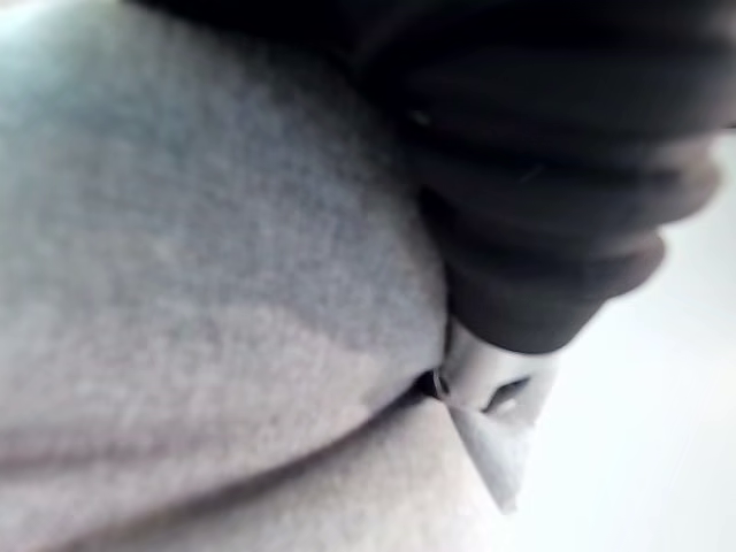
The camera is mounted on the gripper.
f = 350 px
the surface at x=505, y=285 z-depth (centimeters) = 7.9
lens-to-surface at x=597, y=266 distance (centimeters) = 7.1
the surface at x=661, y=75 z-depth (centimeters) = 6.3
the surface at x=299, y=113 z distance from camera (centimeters) = 6.7
the surface at x=280, y=69 depth value (centimeters) = 6.2
camera-to-surface at x=133, y=132 distance (centimeters) = 7.1
